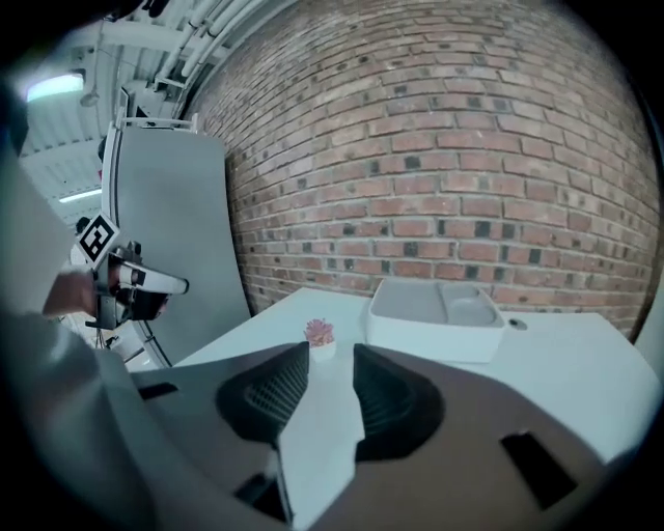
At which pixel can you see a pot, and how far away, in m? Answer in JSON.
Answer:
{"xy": [324, 352], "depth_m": 0.285}

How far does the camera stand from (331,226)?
50.8 centimetres

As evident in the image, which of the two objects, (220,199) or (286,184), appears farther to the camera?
(220,199)

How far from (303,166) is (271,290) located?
0.595m

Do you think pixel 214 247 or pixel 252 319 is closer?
pixel 252 319

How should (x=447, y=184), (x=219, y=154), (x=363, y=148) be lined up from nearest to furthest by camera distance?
1. (x=447, y=184)
2. (x=363, y=148)
3. (x=219, y=154)

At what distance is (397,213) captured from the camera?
1.319ft

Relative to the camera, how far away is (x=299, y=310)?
474mm

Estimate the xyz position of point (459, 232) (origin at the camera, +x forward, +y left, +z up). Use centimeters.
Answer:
(34.0, -32.8, 8.7)

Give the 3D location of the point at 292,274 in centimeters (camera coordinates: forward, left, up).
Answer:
(66.0, 18.0, -3.6)

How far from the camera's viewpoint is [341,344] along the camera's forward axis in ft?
1.065

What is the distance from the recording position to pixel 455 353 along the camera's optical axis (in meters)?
0.214

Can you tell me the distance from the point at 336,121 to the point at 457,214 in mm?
453

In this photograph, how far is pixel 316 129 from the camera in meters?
0.428

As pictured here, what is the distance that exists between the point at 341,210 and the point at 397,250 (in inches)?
8.35

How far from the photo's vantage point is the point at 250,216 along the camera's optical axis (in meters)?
0.695

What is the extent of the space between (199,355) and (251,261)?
1.896 feet

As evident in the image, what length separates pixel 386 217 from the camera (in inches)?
16.69
